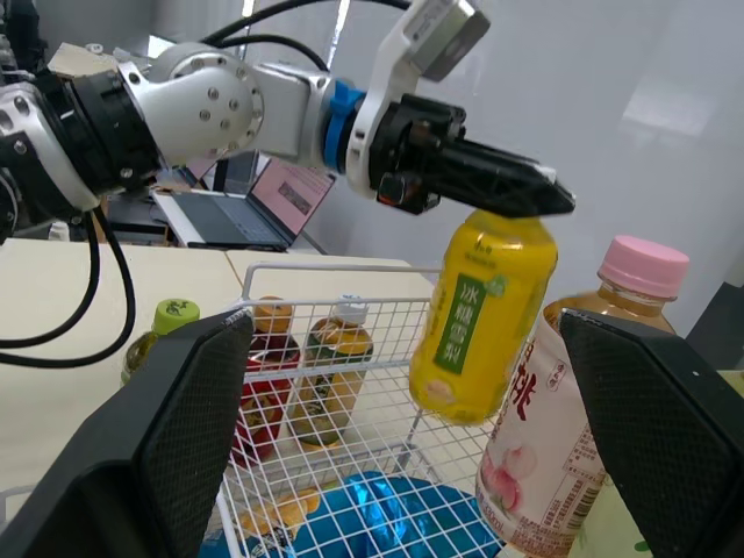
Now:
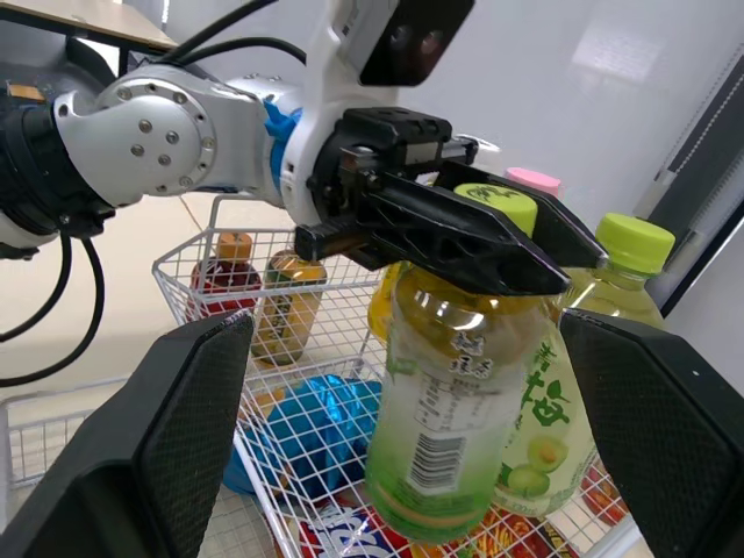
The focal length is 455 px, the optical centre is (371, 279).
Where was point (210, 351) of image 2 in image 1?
on the gripper
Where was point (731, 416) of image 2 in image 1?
on the gripper
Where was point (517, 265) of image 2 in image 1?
moved
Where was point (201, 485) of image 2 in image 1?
on the gripper
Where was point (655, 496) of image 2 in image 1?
on the gripper
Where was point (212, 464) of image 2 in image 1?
on the gripper
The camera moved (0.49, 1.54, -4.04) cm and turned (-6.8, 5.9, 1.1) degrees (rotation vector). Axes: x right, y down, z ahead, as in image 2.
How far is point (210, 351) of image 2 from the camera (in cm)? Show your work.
Same point in image 1: it moves with the camera, so can't triangulate
Estimated depth ≈ 7.7 cm
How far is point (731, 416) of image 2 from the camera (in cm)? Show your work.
Same point in image 1: it moves with the camera, so can't triangulate
Estimated depth ≈ 6.1 cm
